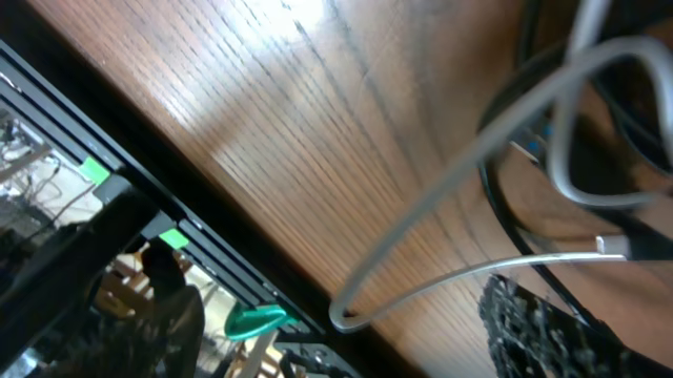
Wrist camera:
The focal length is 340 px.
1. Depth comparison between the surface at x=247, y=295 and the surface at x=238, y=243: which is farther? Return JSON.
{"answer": "surface at x=247, y=295"}
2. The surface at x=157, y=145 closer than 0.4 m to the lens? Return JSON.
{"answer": true}
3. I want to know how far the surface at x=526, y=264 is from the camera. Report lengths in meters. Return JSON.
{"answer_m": 0.163}
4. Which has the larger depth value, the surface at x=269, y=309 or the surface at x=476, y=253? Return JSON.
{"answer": "surface at x=269, y=309"}
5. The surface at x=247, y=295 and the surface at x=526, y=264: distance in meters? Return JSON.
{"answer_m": 0.189}
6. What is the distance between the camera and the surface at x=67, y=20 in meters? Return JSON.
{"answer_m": 0.159}
